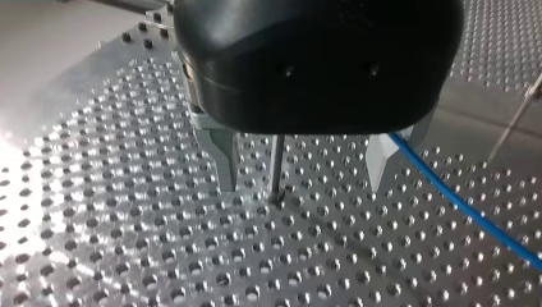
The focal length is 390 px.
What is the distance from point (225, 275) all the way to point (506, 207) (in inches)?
8.76

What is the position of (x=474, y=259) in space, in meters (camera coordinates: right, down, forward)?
(0.138, 0.064, 0.269)

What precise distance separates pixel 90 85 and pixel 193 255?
0.726ft

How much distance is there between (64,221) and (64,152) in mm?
71

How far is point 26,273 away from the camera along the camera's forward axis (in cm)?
23.9

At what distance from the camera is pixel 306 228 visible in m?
0.28

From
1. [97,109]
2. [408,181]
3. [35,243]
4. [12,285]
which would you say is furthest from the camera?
[97,109]

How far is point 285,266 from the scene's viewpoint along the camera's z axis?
0.26m

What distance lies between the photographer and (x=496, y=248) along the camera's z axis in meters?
0.27

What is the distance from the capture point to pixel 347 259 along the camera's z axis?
262mm

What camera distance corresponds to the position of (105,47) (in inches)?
16.76

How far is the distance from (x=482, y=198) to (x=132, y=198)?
10.62 inches

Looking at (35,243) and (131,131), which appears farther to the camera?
(131,131)

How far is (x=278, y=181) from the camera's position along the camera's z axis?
0.930 ft

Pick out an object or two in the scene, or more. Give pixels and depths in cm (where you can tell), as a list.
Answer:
- cable (460, 205)
- thin metal pin (275, 168): 27.4 cm

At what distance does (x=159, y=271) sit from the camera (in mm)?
246

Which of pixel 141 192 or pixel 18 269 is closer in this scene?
pixel 18 269

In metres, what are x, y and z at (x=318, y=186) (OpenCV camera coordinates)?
(0.034, 0.016, 0.307)
